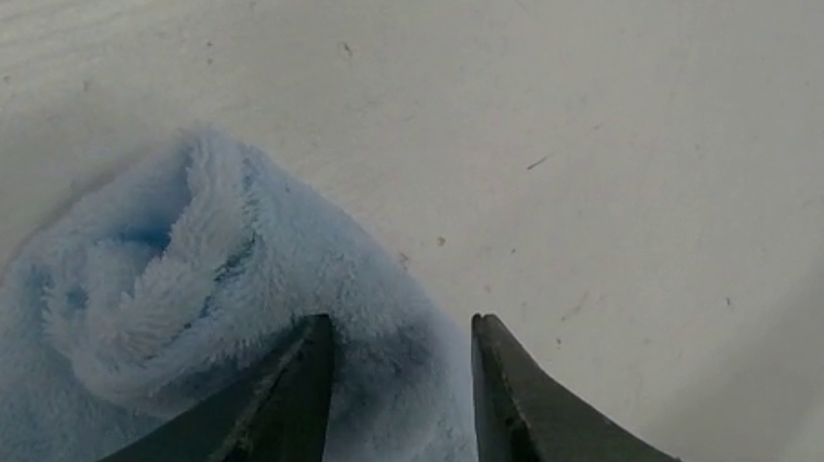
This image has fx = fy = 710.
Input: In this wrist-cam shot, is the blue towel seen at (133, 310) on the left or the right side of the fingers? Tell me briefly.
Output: Measured against the claw, the blue towel seen at (133, 310) lies left.
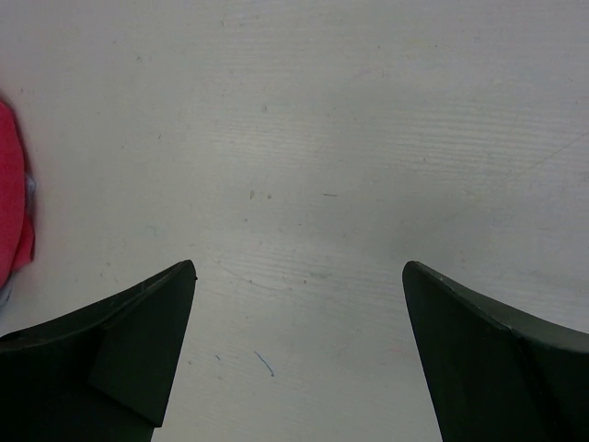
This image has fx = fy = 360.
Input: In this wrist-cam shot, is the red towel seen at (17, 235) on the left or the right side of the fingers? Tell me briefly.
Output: Measured against the claw, the red towel seen at (17, 235) lies left.
